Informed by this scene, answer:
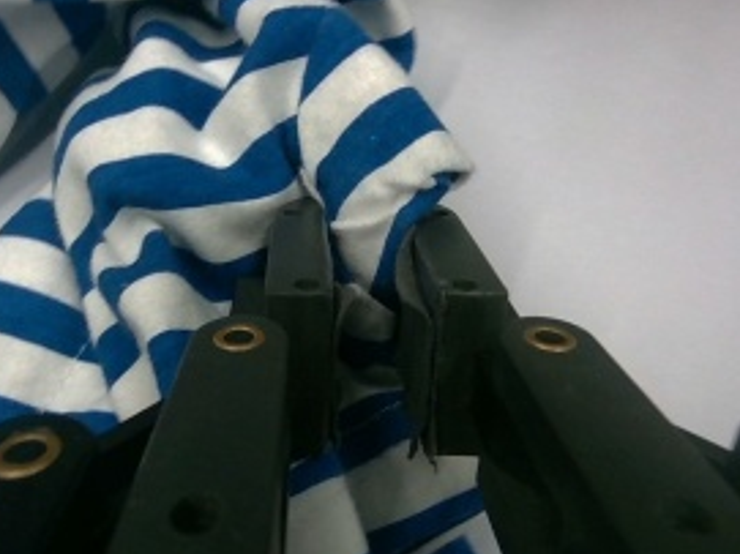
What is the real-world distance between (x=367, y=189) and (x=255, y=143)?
1.11 inches

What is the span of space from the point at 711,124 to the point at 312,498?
125 mm

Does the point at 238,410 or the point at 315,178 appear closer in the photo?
the point at 238,410

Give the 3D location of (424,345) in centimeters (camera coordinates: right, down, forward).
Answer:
(0.7, 0.9, 8.3)

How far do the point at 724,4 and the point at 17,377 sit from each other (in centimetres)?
19.3

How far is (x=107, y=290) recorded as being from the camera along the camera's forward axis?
10.9 centimetres

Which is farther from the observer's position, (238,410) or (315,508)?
(315,508)

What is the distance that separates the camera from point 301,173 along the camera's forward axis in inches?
4.45

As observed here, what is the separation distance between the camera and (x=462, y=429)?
0.274 ft

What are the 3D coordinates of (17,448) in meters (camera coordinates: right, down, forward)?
(-0.037, 0.018, 0.059)

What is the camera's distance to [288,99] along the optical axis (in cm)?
11.4

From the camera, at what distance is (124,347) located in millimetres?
110

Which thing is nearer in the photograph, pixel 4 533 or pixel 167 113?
pixel 4 533

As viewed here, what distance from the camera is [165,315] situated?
100 millimetres

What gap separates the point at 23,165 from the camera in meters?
0.161

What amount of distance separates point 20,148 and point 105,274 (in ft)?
0.263

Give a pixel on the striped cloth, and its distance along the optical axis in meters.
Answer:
(361, 200), 0.101 meters

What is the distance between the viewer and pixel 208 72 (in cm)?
13.0
